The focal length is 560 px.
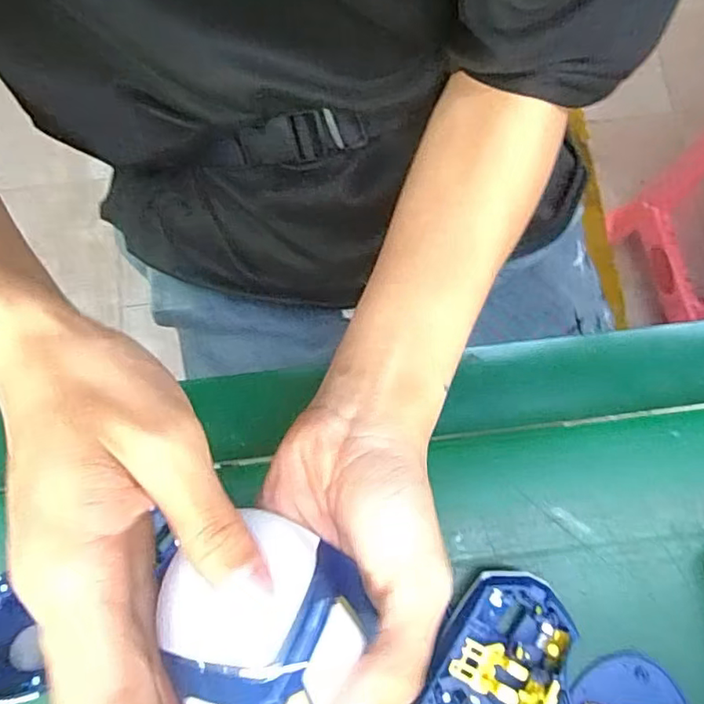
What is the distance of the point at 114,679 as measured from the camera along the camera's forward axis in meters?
0.15

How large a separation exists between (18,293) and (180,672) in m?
0.14

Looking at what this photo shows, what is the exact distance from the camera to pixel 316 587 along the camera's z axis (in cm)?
19.3

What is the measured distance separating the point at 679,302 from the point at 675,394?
2.253 feet

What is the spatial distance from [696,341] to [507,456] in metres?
0.14

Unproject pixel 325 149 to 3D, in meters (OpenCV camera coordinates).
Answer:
(-0.014, -0.119, 0.346)

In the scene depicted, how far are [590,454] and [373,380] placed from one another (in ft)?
0.51

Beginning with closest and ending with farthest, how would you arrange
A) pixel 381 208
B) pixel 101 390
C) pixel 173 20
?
pixel 101 390
pixel 173 20
pixel 381 208

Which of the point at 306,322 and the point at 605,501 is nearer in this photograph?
the point at 605,501

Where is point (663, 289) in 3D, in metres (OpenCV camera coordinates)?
(0.537, -0.107, 0.924)

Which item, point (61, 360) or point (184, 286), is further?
point (184, 286)

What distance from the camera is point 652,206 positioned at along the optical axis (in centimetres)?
93.7

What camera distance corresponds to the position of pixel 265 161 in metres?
0.35

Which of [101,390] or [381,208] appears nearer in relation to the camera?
[101,390]

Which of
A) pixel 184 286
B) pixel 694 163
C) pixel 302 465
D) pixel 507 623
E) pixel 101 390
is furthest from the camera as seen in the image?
pixel 694 163

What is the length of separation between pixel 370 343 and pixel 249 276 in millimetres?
171

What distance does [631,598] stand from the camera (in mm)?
287

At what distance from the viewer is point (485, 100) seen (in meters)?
0.29

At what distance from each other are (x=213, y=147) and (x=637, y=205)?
35.35 inches

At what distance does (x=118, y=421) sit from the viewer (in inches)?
6.98

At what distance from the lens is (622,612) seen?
0.938ft

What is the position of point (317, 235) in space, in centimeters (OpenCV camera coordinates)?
(-2.0, -7.3, 36.9)

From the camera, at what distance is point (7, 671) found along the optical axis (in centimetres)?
28.3
